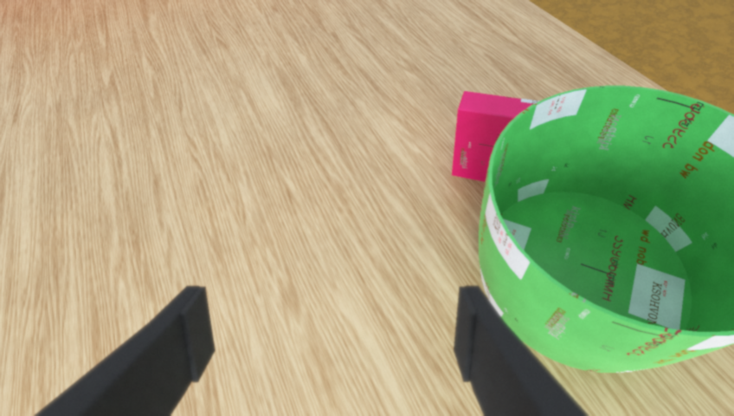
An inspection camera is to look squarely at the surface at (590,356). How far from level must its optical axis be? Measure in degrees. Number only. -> 4
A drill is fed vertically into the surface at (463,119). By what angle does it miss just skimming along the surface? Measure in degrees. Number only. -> 0
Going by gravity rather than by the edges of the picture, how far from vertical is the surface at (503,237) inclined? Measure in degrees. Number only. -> 1
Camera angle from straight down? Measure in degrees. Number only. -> 35
